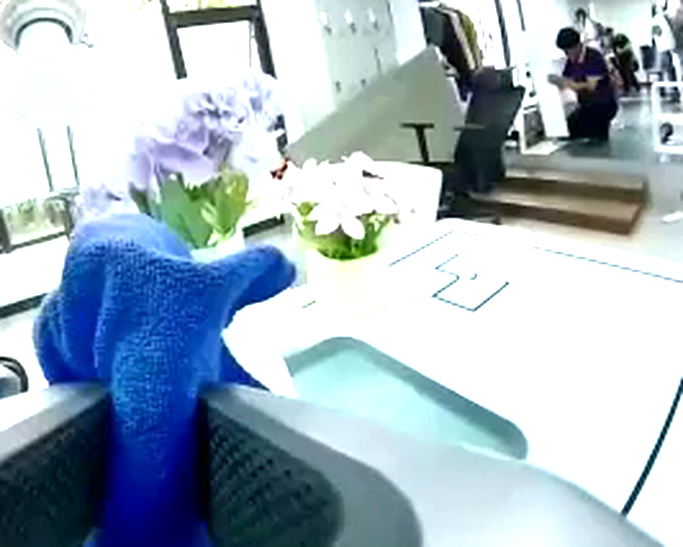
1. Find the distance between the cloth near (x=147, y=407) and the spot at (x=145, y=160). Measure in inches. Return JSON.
{"answer_in": 6.1}
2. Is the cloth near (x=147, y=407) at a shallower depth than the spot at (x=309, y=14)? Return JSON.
{"answer": true}
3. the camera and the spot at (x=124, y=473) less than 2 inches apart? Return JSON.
{"answer": false}
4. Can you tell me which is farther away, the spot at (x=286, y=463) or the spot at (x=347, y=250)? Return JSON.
{"answer": "spot at (x=347, y=250)"}
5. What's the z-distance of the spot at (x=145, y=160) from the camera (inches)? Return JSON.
{"answer_in": 7.4}
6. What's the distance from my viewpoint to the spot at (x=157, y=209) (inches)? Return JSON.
{"answer_in": 8.1}
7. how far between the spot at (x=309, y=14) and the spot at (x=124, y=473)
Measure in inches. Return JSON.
{"answer_in": 124.9}
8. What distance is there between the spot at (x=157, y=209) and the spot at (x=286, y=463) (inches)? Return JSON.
{"answer_in": 6.9}
